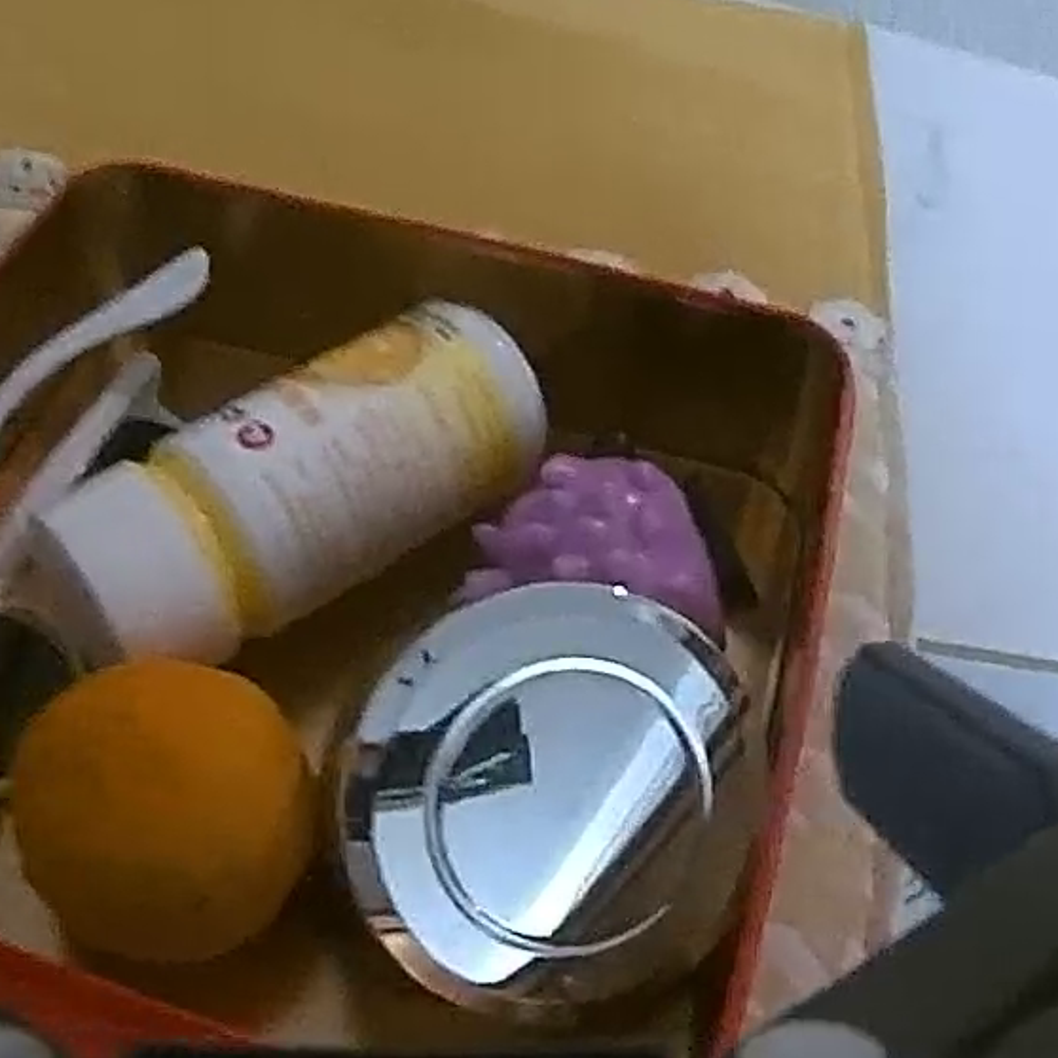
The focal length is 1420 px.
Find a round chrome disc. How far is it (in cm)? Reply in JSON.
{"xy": [543, 797], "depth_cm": 22.5}
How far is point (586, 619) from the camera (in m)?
0.233
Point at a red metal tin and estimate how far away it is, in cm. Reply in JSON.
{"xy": [831, 473], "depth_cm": 26.4}
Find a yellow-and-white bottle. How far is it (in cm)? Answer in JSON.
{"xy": [317, 473], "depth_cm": 27.6}
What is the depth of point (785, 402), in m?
0.302
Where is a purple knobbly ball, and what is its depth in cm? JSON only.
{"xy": [600, 524], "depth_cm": 26.4}
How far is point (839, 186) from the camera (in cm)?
43.2
